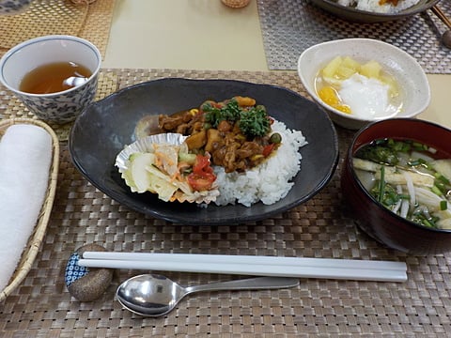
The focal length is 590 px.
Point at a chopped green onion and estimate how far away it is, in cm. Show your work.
Pixel: (381, 184)
Edges: (381, 202), (383, 165)
Span in the image = sqrt((383 - 381)^2 + (202 - 165)^2) = 37 px
True span ≈ 2.8 cm
Distance = focal length * true span / span in the image = 590 * 2.8 / 37 = 44.6 cm
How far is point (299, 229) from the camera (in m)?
0.46
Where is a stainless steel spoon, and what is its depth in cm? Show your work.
Pixel: (172, 293)
Edges: (117, 297), (298, 280)
Span in the image = sqrt((298 - 117)^2 + (297 - 280)^2) = 182 px
True span ≈ 12.7 cm
Distance = focal length * true span / span in the image = 590 * 12.7 / 182 = 41.2 cm
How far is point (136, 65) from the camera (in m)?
0.60
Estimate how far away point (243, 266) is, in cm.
42.2
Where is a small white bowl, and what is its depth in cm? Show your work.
Pixel: (365, 53)
Edges: (298, 61), (428, 87)
Span in the image = sqrt((428 - 298)^2 + (87 - 61)^2) = 133 px
True span ≈ 13.0 cm
Distance = focal length * true span / span in the image = 590 * 13.0 / 133 = 57.7 cm
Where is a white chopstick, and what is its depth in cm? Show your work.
Pixel: (250, 266)
Edges: (81, 260), (405, 271)
Span in the image = sqrt((405 - 81)^2 + (271 - 260)^2) = 324 px
True span ≈ 23.3 cm
Distance = focal length * true span / span in the image = 590 * 23.3 / 324 = 42.4 cm
